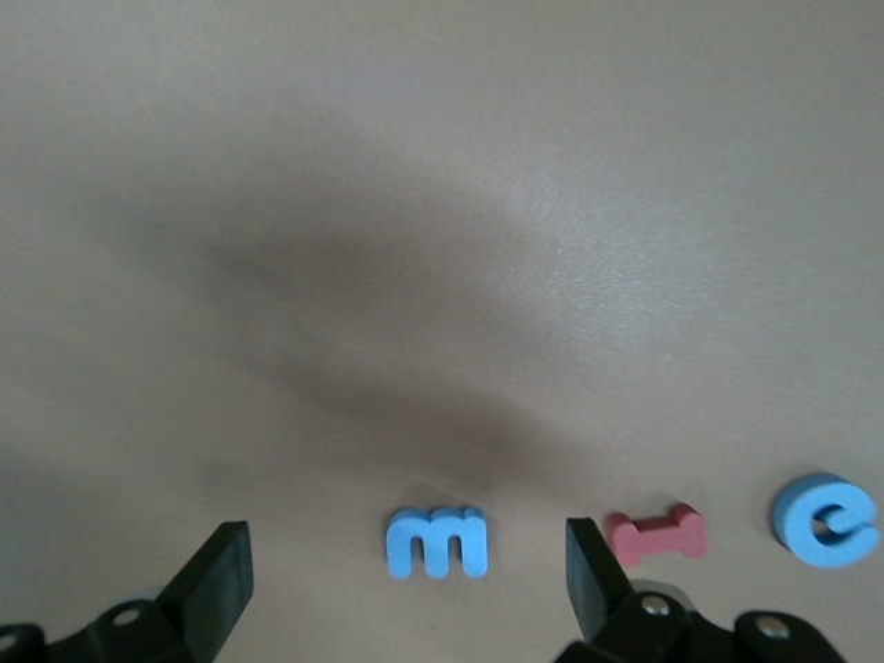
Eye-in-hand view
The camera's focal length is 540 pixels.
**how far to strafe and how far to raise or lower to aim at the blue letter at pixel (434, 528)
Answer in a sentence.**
The alignment correction needed for the blue letter at pixel (434, 528) in the end effector's frame is 0.7 cm to the right and 1.2 cm down.

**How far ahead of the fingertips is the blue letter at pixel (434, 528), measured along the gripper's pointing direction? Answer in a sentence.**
Moving straight along its axis, the tool tip reaches the level of the blue letter at pixel (434, 528) after 2.4 cm.

